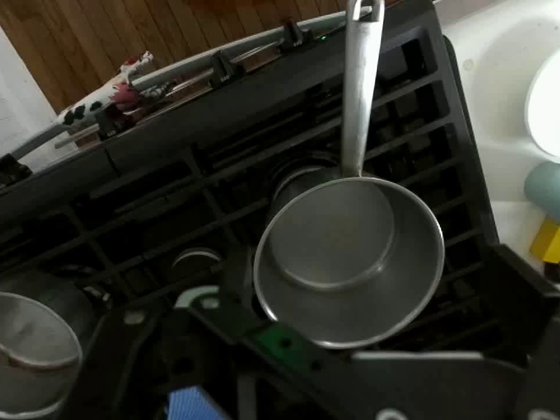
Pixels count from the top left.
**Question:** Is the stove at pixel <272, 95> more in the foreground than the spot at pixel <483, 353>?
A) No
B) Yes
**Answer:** B

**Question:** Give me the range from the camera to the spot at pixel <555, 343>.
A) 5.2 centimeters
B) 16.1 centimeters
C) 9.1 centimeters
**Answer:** C

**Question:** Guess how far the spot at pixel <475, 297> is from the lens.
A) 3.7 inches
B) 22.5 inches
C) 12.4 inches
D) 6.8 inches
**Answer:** B

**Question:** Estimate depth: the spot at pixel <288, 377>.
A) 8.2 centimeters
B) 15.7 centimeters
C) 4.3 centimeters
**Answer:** A

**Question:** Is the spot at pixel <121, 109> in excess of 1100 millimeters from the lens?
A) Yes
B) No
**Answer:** B

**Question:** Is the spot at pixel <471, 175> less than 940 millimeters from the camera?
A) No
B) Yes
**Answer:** B

